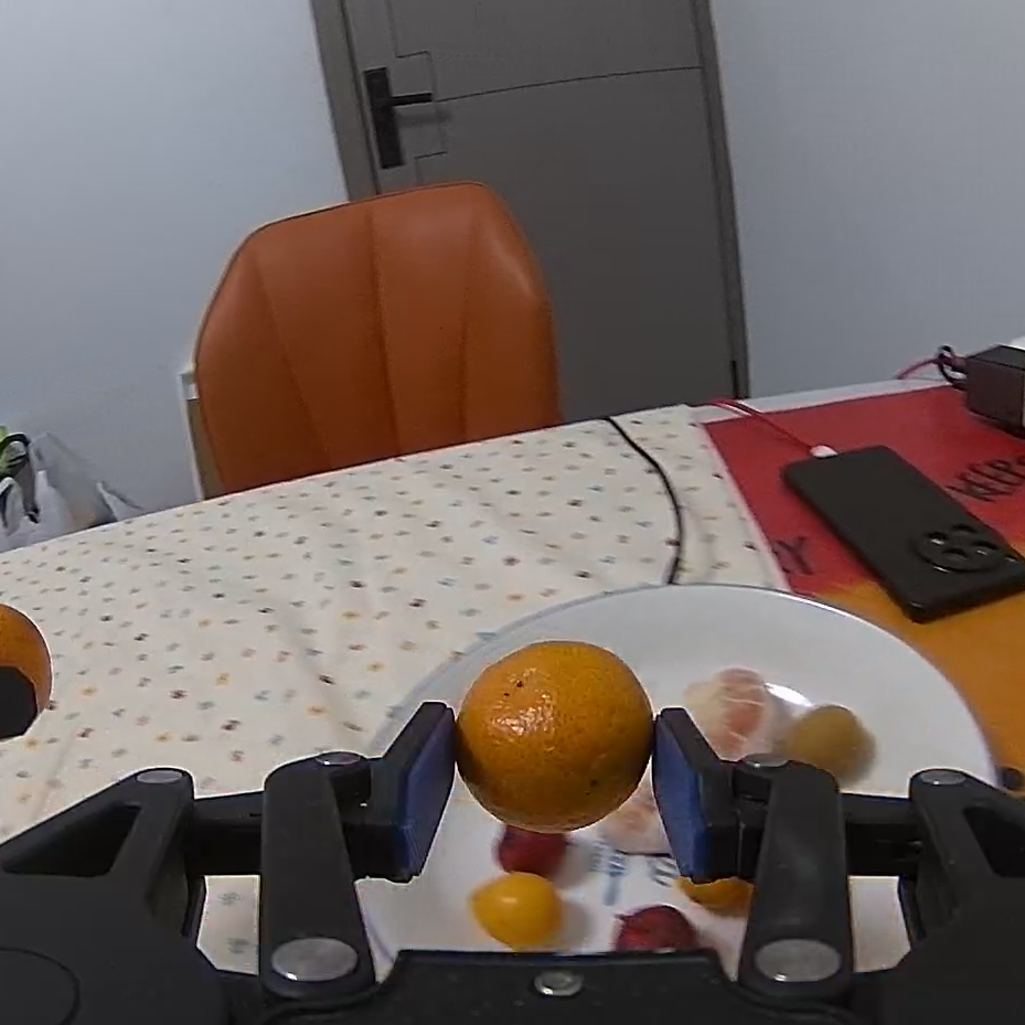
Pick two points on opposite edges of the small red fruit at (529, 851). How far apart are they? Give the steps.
Physical size ≈ 2.2 cm
Edges: (495, 846), (563, 857)
Size in the image = sqrt((563 - 495)^2 + (857 - 846)^2) = 69 px
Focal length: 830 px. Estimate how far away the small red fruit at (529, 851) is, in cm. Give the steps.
Depth = focal length * physical size / size in the image = 830 * 2.2 / 69 = 26.5 cm
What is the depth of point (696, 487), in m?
0.497
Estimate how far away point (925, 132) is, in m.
0.960
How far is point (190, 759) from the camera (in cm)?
34.2
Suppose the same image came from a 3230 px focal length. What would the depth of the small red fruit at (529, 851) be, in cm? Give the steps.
Depth = focal length * physical size / size in the image = 3230 * 2.2 / 69 = 103.0 cm
